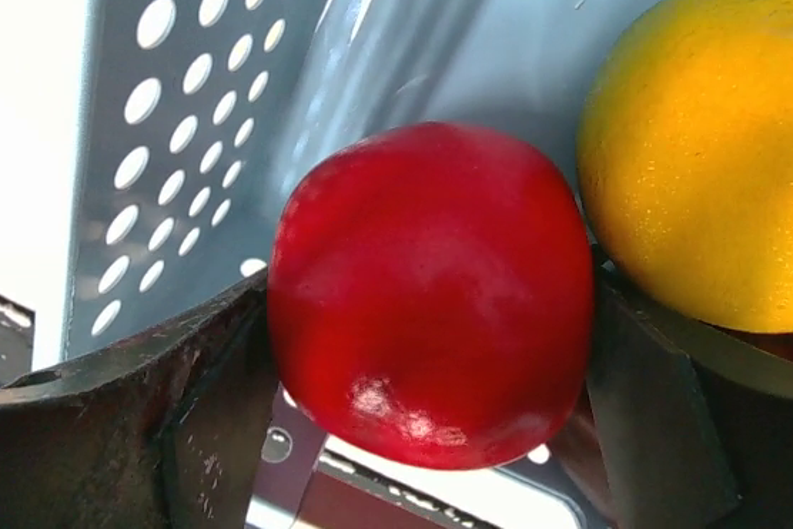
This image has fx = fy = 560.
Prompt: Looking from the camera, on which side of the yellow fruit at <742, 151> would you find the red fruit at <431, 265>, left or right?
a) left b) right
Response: a)

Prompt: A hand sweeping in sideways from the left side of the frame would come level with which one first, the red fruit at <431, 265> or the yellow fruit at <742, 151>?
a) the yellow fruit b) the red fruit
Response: b)

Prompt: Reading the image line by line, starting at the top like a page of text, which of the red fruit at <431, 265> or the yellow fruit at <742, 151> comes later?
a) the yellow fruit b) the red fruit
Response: b)

